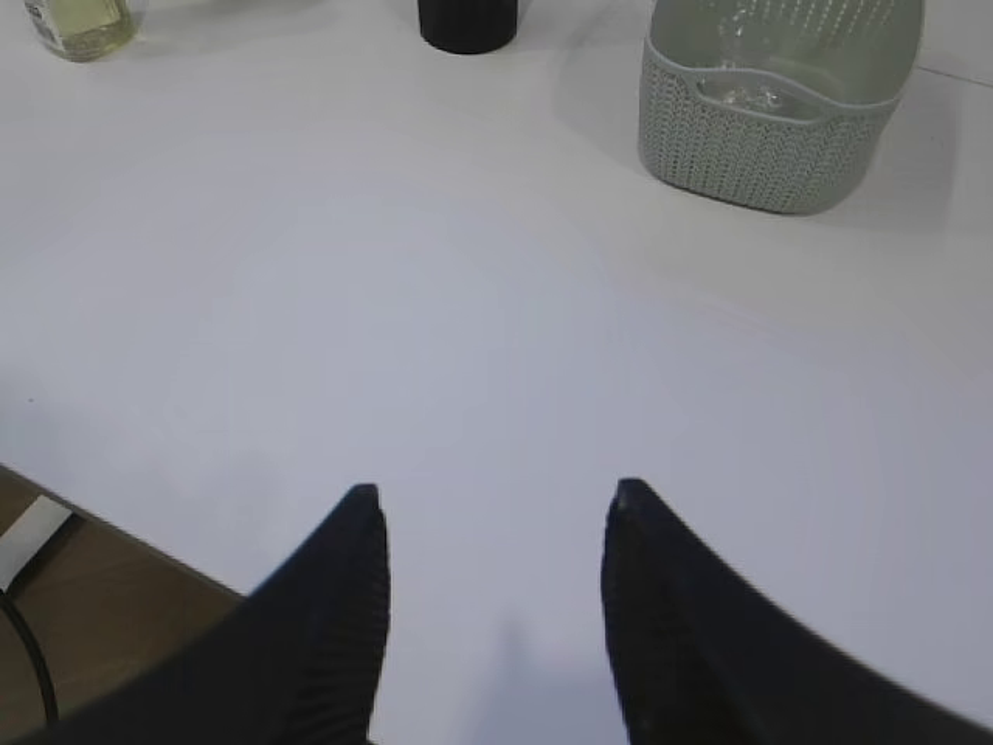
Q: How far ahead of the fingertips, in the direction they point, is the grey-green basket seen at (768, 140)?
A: 0.345 meters
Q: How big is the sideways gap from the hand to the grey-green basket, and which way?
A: 0.165 meters right
